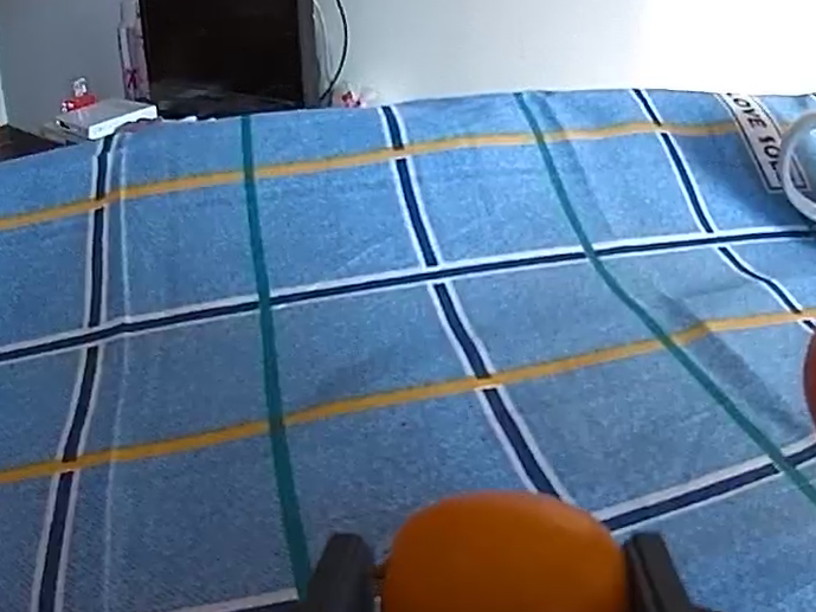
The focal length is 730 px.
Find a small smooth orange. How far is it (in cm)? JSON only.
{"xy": [505, 593], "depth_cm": 10.0}
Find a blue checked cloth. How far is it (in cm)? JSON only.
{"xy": [116, 379], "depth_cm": 26.3}
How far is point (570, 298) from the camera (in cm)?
32.2
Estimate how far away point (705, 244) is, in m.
0.372
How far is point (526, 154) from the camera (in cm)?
37.6
